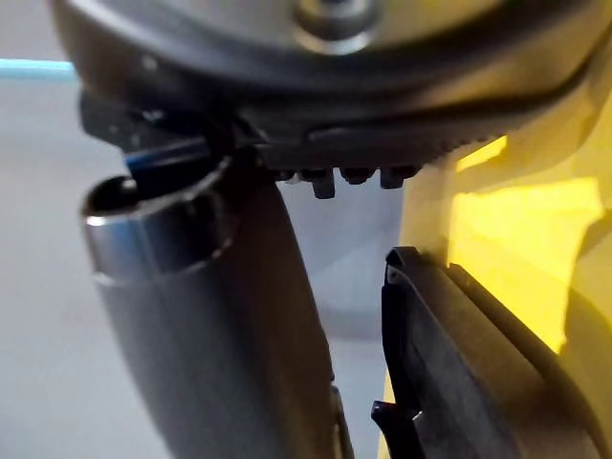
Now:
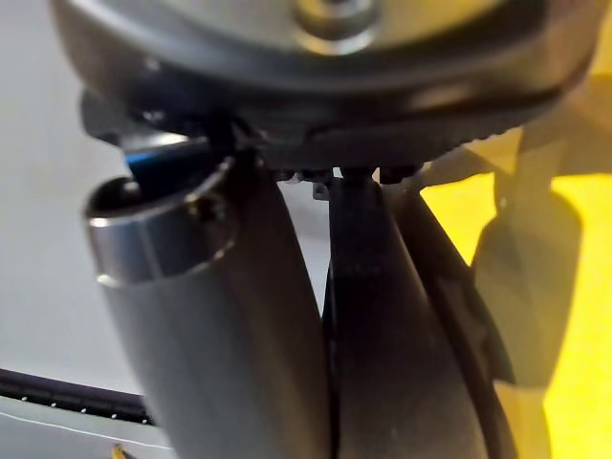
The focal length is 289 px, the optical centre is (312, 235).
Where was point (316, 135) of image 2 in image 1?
on the gripper
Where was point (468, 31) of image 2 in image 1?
on the gripper
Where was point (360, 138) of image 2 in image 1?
on the gripper
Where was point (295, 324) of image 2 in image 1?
on the gripper
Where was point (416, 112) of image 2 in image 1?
on the gripper
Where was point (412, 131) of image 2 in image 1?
on the gripper
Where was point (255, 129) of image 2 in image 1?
on the gripper
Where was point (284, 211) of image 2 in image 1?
on the gripper
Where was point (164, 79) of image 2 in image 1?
on the gripper
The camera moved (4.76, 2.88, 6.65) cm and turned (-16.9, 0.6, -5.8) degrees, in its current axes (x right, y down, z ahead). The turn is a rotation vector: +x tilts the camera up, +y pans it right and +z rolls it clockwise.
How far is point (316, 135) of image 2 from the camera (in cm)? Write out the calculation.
Match in image 1: it moves with the camera, so can't triangulate
Depth by eye ≈ 4.7 cm
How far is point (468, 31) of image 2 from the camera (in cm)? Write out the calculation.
Match in image 1: it moves with the camera, so can't triangulate
Depth by eye ≈ 3.6 cm
